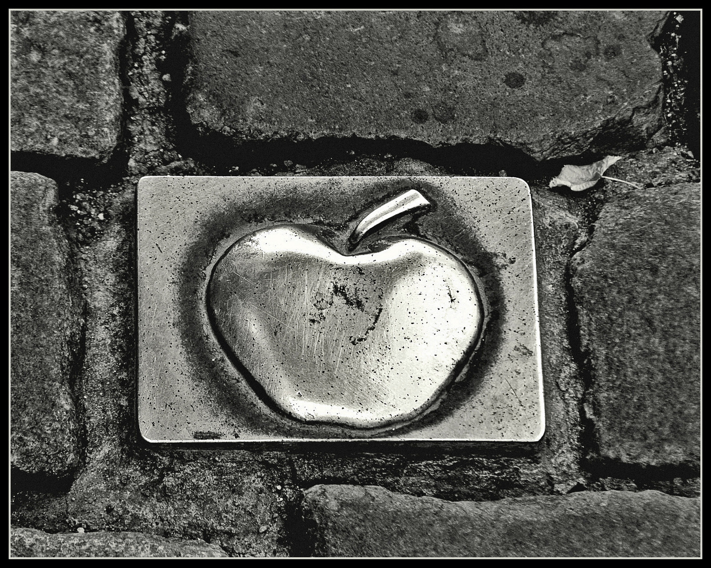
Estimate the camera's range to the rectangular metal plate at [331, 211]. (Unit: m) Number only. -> 0.231
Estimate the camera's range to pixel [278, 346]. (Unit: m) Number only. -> 0.219
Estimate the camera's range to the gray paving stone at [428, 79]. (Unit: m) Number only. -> 0.242
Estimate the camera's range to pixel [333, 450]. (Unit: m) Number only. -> 0.231
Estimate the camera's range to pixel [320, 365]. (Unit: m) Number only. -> 0.218
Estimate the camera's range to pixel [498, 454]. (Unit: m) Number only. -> 0.230
